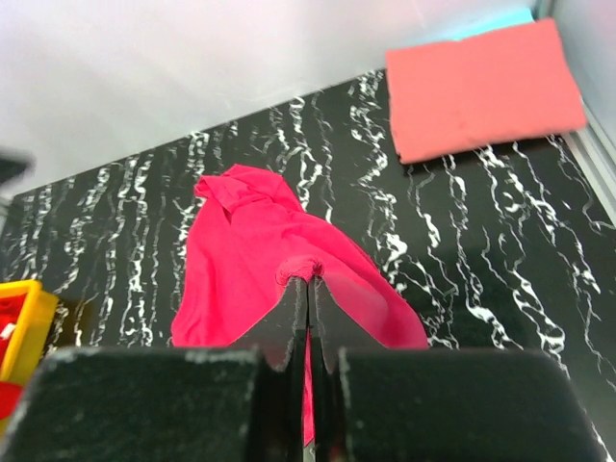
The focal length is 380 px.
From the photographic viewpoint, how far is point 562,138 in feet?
1.709

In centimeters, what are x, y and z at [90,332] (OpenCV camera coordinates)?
(-37.6, 16.6, 63.5)

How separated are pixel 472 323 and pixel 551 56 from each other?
1.317 ft

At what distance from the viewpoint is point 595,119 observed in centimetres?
52.0

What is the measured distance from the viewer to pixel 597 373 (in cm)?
39.6

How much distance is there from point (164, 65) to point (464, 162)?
0.517 metres

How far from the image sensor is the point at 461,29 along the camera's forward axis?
63.9cm

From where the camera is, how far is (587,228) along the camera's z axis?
45.9 centimetres

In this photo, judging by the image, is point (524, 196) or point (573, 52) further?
point (573, 52)

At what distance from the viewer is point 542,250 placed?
466 mm

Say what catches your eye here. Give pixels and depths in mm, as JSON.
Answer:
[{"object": "folded salmon shirt", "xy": [482, 87], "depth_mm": 549}, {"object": "cloth", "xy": [242, 260], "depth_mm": 585}]

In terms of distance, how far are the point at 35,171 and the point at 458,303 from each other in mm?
906

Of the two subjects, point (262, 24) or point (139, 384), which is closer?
point (139, 384)

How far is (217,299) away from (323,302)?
49.0 cm

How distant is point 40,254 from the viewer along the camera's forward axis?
765mm

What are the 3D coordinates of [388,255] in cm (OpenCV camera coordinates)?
(10.7, 2.8, 52.7)

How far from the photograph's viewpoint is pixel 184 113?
73.5cm

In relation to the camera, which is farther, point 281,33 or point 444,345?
point 281,33
